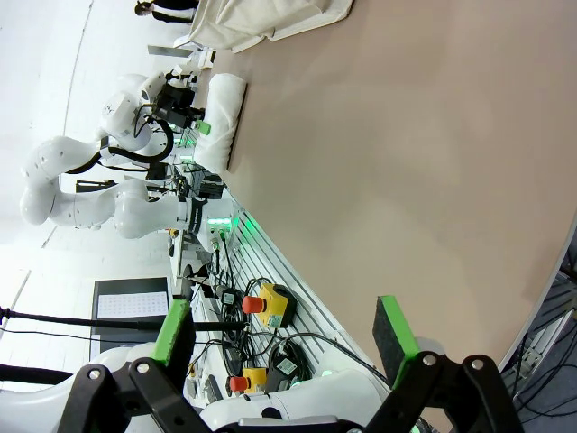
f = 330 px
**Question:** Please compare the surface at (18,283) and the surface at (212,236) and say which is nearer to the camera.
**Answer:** The surface at (212,236)

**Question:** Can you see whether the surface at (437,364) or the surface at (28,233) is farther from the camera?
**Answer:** The surface at (28,233)

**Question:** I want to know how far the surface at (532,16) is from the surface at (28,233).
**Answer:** ~5.584 meters

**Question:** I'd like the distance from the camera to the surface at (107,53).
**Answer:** ~4.605 meters

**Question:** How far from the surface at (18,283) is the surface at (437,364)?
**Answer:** ~4.458 meters

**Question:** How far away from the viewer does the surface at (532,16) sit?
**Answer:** ~0.142 meters

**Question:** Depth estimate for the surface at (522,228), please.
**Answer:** ~0.161 meters

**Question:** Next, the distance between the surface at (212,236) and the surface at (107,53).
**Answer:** ~5.512 meters

